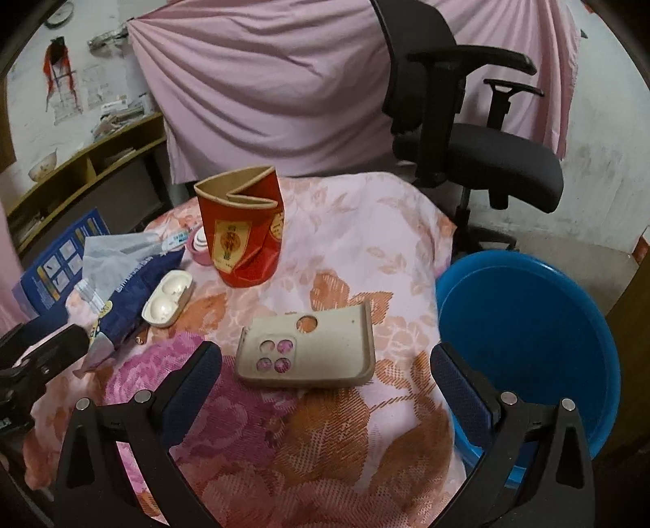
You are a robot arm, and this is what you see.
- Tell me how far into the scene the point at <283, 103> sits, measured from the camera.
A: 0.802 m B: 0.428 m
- A
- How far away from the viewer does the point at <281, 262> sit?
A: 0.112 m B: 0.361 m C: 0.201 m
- C
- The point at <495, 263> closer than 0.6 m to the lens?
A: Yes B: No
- A
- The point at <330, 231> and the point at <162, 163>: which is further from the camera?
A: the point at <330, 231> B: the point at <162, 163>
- B
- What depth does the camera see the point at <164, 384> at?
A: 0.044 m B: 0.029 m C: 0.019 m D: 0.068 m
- D
